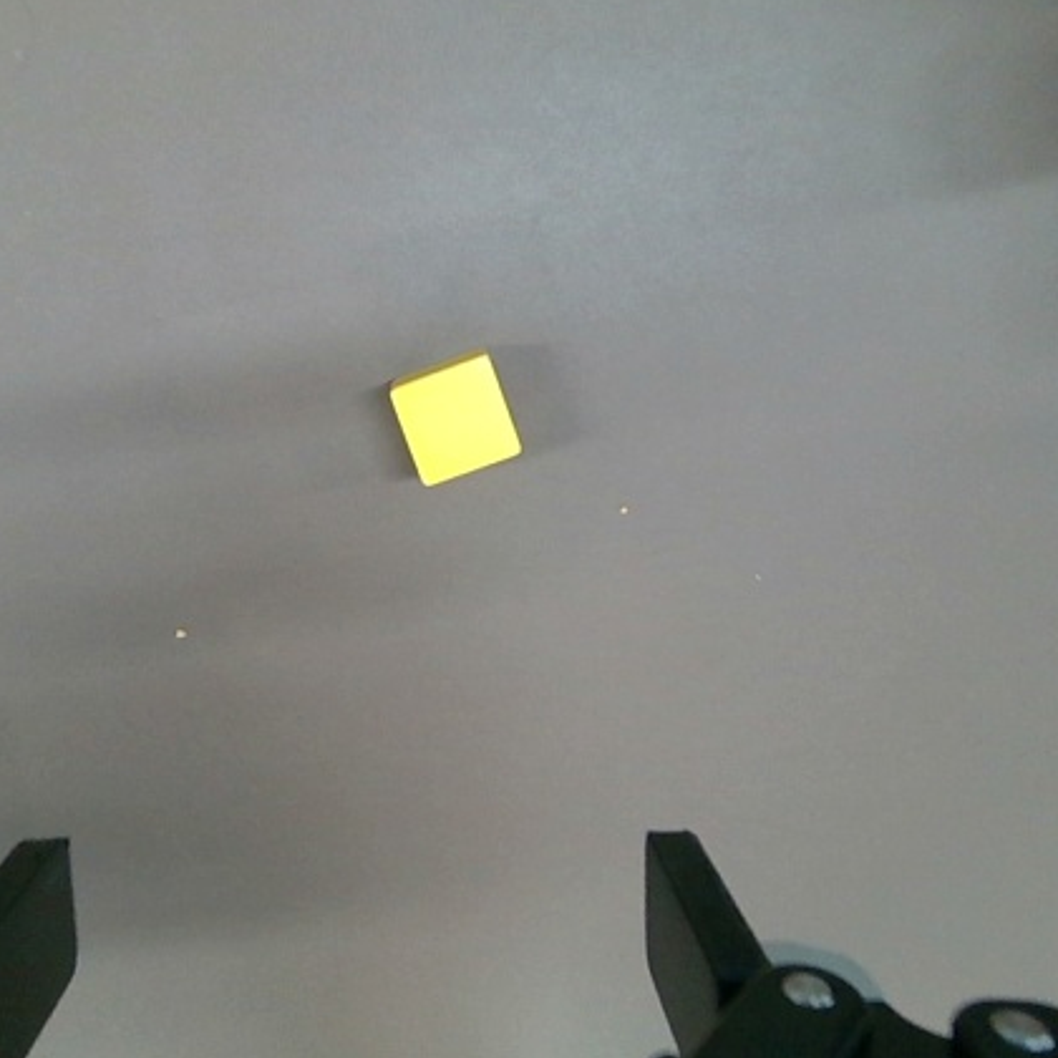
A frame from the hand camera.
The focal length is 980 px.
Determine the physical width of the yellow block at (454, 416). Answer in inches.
1.9 in, roughly.
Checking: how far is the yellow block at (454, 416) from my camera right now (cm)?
About 45.2 cm.
